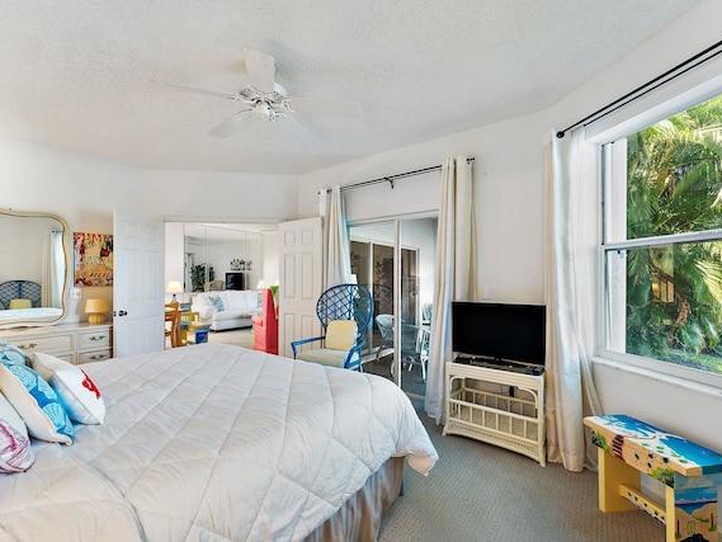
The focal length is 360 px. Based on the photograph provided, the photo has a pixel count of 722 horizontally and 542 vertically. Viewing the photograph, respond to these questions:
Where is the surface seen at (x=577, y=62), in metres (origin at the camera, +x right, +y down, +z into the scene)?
(1.36, -1.31, 2.30)

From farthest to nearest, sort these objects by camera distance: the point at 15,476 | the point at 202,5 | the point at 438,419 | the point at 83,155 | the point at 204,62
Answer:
the point at 83,155 → the point at 438,419 → the point at 204,62 → the point at 202,5 → the point at 15,476

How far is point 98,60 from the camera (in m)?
2.18

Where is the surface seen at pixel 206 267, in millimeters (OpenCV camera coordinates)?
(-3700, -87, 8490)

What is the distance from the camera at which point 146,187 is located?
4.33m

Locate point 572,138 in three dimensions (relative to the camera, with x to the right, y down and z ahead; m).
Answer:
(1.49, -0.93, 2.58)

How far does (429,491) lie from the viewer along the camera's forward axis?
2.18 metres

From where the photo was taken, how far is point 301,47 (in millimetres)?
2094

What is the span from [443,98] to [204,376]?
2544 mm

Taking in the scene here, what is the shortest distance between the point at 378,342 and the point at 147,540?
3.30 m

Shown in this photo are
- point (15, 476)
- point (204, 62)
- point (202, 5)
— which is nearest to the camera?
point (15, 476)

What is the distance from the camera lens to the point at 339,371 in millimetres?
2196

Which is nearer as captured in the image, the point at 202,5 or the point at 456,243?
the point at 202,5

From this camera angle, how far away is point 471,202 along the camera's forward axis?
3.29 meters

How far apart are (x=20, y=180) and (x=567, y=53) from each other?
15.5 feet

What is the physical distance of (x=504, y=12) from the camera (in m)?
1.85

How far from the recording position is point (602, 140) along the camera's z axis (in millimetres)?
2518

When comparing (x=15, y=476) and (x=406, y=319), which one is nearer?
(x=15, y=476)

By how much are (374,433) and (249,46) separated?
7.26ft

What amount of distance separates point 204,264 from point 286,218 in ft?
15.2

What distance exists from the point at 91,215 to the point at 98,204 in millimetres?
134

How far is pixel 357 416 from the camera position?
1.66 meters
